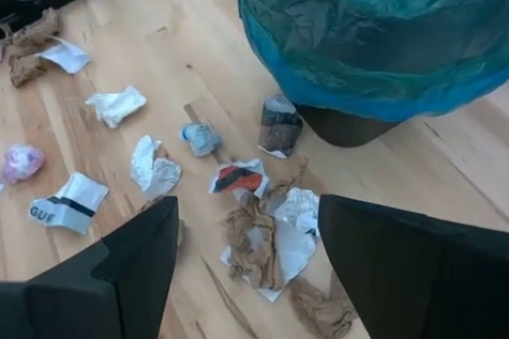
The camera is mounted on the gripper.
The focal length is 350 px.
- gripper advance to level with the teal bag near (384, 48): 117 millimeters.
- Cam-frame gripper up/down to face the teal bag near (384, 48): Up.
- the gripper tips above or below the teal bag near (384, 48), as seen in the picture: Below.
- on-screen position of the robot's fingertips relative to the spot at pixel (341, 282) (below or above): Above.
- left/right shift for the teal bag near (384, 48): Right 89 millimeters.
